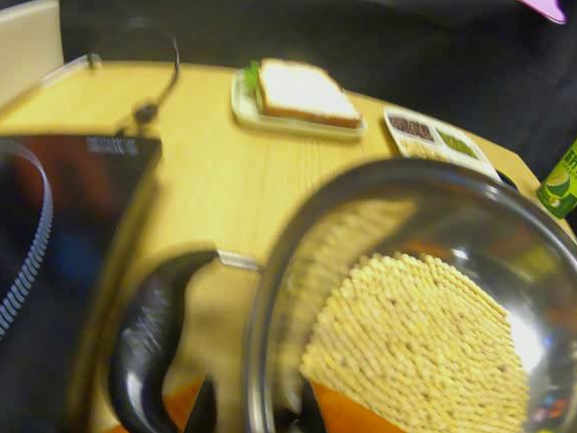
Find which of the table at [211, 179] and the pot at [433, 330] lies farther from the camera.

table

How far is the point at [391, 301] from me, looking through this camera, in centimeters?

18.7

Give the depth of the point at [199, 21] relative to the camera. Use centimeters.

42.4

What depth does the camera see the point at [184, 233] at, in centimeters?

20.5

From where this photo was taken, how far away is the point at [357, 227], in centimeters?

18.8

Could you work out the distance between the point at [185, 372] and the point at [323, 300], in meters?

0.088

